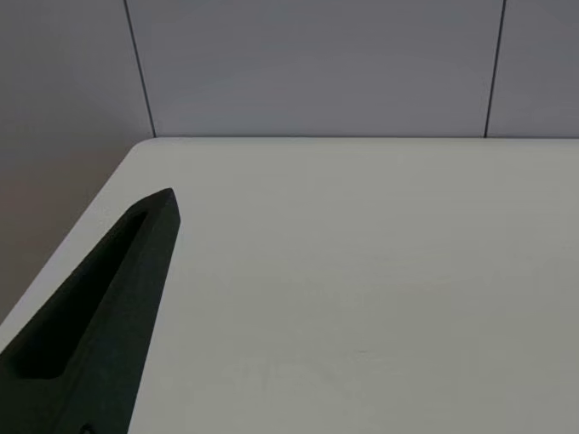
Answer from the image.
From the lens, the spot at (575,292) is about 0.412 m away.
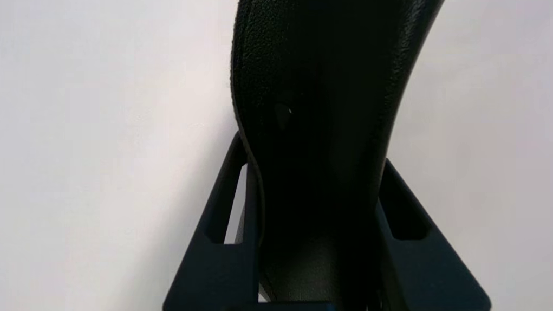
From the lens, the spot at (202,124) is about 0.223 m away.
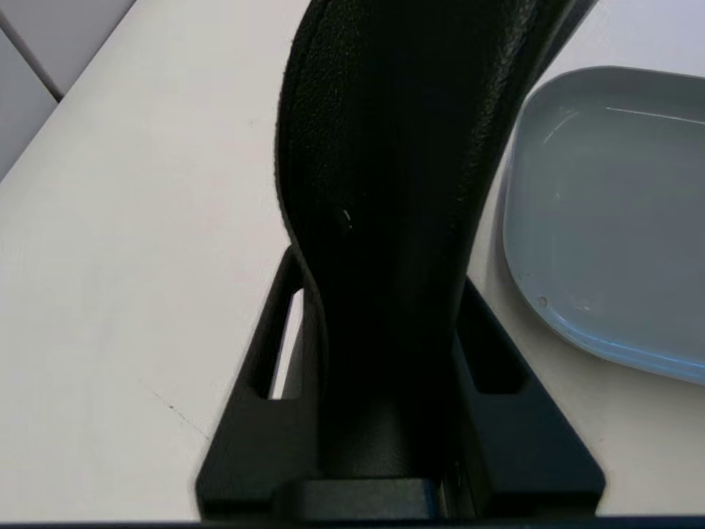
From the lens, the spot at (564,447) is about 0.069 m away.
